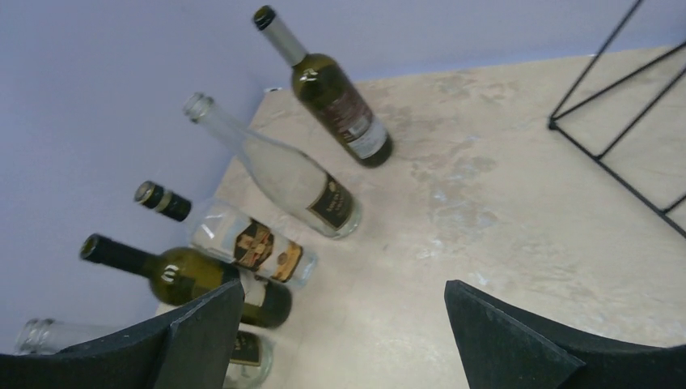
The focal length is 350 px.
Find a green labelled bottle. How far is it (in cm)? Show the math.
Position in the image: (324, 91)
Endpoints: (302, 103), (340, 68)
Apparent size = sqrt((340 - 302)^2 + (103 - 68)^2) = 52 px
Physical size ≈ 6.9 cm
Distance from the camera = focal length * physical size / apparent size = 350 * 6.9 / 52 = 46.4 cm
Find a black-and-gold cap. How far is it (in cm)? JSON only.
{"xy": [155, 198], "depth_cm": 37.6}
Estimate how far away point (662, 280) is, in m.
0.340
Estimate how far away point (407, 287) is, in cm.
47.3
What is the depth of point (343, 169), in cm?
63.3
